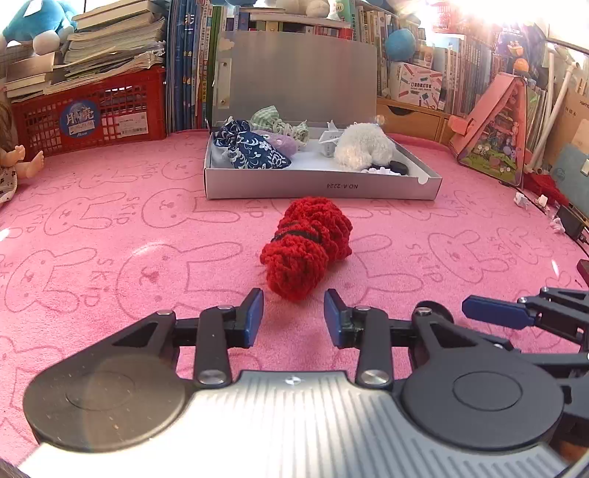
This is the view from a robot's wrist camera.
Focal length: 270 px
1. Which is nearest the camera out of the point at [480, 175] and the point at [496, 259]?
The point at [496, 259].
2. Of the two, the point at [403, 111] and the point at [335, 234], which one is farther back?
The point at [403, 111].
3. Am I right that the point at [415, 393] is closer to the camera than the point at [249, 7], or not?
Yes.
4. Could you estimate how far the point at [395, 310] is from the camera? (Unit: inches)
About 7.4 inches.
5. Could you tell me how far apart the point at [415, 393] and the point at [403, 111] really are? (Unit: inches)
About 24.4 inches.
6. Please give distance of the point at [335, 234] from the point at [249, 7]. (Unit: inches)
About 19.3 inches.
